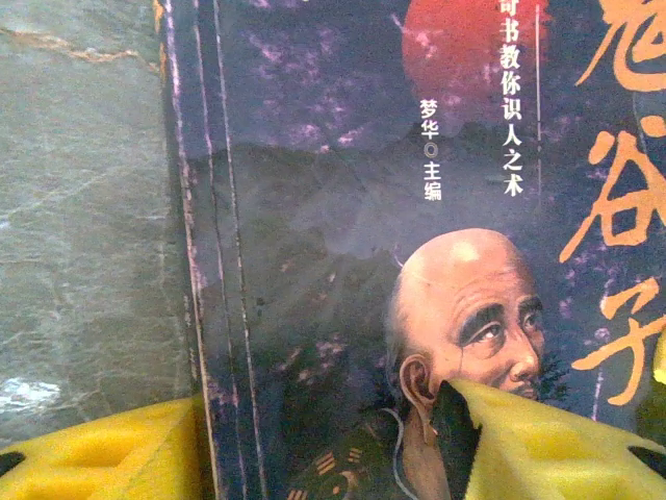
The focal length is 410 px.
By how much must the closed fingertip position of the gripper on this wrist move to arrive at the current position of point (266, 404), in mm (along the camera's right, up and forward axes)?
(-14, 2, -8)

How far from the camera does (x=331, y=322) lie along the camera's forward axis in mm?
90

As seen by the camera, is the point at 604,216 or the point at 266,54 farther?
the point at 604,216

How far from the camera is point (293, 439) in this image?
89mm

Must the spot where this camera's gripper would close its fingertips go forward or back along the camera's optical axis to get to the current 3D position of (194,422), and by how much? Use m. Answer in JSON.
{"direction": "back", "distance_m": 0.017}

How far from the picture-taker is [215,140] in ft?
0.26

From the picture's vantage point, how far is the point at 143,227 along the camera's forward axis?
0.08 metres

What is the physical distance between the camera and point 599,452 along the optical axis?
0.06 metres

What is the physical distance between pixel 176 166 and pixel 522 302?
3.48 inches

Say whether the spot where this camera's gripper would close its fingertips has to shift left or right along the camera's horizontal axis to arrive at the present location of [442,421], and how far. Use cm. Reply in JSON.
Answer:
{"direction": "right", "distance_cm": 2.4}

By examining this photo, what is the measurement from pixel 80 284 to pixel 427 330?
0.248 ft

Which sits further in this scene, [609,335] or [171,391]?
[609,335]

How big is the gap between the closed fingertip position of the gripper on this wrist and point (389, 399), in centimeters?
1.3

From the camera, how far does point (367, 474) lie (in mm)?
94

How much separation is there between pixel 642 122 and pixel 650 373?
2.74 inches

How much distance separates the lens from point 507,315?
0.334 ft

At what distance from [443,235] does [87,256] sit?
77mm

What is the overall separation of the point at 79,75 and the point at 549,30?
10.6 centimetres

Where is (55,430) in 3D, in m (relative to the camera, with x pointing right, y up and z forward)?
(-0.055, -0.036, 0.082)

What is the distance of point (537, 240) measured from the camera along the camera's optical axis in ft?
0.34

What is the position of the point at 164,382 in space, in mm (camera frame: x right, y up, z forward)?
(-35, -28, 87)

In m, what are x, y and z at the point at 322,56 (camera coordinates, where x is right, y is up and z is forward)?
(-0.001, 0.040, 0.085)

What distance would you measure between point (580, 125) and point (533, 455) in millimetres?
80

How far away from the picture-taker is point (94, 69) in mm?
79
